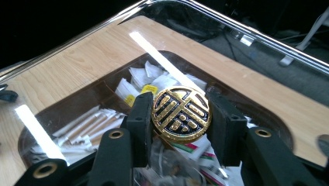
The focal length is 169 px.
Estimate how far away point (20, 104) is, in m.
0.297
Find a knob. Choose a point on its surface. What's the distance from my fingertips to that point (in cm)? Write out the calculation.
Where the fingertips would meet: pixel (177, 102), depth ~ 11.2 cm
Knob: pixel (181, 113), depth ~ 9.4 cm
Ahead = object depth - fingertip depth = 9.4 - 11.2 = -1.8 cm
Right of the fingertips ~ 0.1 cm
Down from the fingertips ~ 0.5 cm
Total distance = sqrt(ahead**2 + right**2 + down**2) = sqrt((-1.8)**2 + 0.1**2 + 0.5**2) = 1.9 cm
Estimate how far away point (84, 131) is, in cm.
22.8
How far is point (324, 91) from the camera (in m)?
1.224
